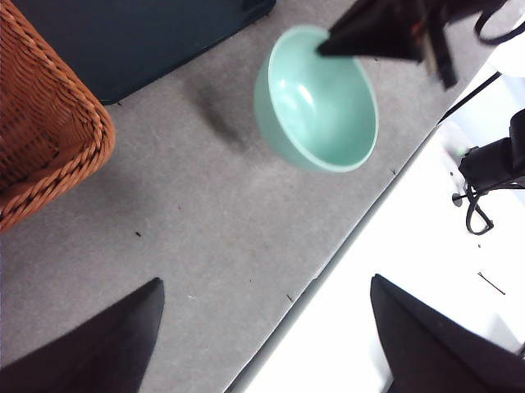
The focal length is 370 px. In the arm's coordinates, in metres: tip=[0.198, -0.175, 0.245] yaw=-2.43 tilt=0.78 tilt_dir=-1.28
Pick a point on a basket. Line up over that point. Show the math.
Basket: at (45, 122)
Spot straight below the gripper: (171, 312)
Offset right in the picture ≈ -0.116 m
Offset up in the picture ≈ 0.143 m
Picture right, in the arm's axes = (cos(yaw), sin(yaw)) = (cos(-2.43), sin(-2.43)) = (-0.757, -0.653)
Picture up, in the arm's axes = (-sin(yaw), cos(yaw)) = (0.653, -0.757)
Move = offset right × picture right + offset up × picture up = -0.116 × (-0.757, -0.653) + 0.143 × (0.653, -0.757) = (0.181, -0.033) m
New position = tip + move = (0.198, -0.175) + (0.181, -0.033) = (0.379, -0.208) m
Distance to move = √(0.181² + (-0.033)²) = 0.184 m
Lined up to begin with (within 0.02 m)? 0.184 ≥ 0.02, so no
